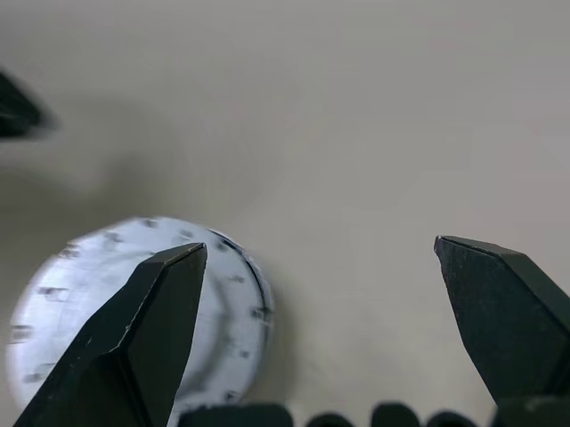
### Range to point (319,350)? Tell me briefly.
The camera sees point (319,350) at a depth of 16.7 cm.

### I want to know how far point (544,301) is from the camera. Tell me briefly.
The camera sees point (544,301) at a depth of 6.4 cm.

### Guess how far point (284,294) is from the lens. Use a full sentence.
As far as I can tell, point (284,294) is 18.4 cm from the camera.

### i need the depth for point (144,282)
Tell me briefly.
Looking through the camera, point (144,282) is about 7.2 cm away.

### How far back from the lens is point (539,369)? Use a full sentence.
The estimated depth of point (539,369) from the camera is 6.3 cm.

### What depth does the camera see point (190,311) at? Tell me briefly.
In camera coordinates, point (190,311) has a depth of 8.7 cm.

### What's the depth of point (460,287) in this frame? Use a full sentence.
The estimated depth of point (460,287) from the camera is 8.9 cm.

